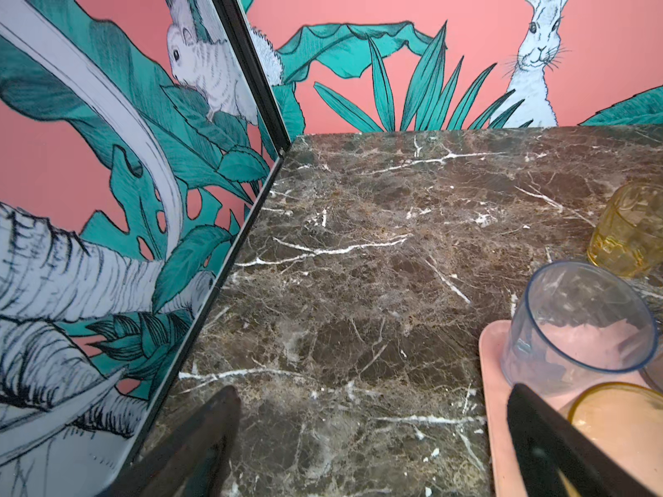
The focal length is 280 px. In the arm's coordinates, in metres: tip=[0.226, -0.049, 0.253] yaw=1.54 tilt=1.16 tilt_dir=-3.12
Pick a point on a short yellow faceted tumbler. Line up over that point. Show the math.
Short yellow faceted tumbler: at (625, 244)
Spot straight below the gripper: (393, 458)
Offset right in the image ≈ 0.286 m
Offset up in the image ≈ 0.184 m
Image right, in the arm's axes = (cos(yaw), sin(yaw)) = (cos(1.54), sin(1.54)) = (0.031, 1.000)
Image up, in the arm's axes = (-sin(yaw), cos(yaw)) = (-1.000, 0.031)
Move = offset right × image right + offset up × image up = 0.286 × (0.031, 1.000) + 0.184 × (-1.000, 0.031) = (-0.175, 0.292) m
New position = tip + move = (0.226, -0.049) + (-0.175, 0.292) = (0.051, 0.243) m
Length of the move = √((-0.175)² + 0.292²) = 0.340 m
Already lined up (within 0.02 m)? 0.340 ≥ 0.02, so no
